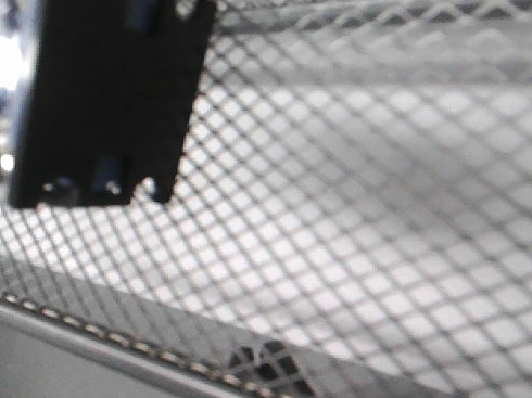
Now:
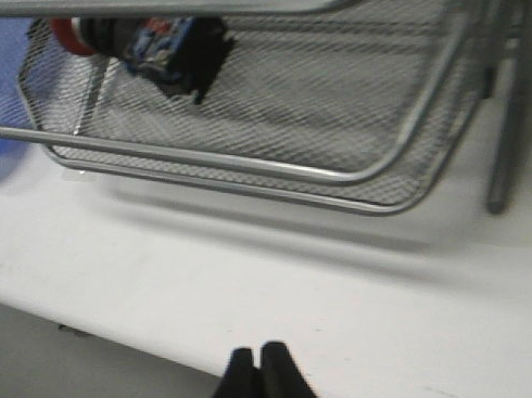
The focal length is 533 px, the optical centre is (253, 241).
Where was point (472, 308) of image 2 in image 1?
out of view
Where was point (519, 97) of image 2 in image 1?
out of view
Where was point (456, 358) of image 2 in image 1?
out of view
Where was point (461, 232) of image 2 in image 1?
out of view
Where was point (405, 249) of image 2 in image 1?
out of view
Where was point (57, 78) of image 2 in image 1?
out of view
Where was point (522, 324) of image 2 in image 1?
out of view
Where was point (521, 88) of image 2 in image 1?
out of view
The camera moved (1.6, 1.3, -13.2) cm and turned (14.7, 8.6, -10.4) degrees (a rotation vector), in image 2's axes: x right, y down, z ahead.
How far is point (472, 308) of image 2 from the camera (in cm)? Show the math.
Same point in image 1: out of view, so can't triangulate
Estimated depth ≈ 25.3 cm
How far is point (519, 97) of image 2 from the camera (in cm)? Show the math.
Same point in image 1: out of view, so can't triangulate
Estimated depth ≈ 25.9 cm
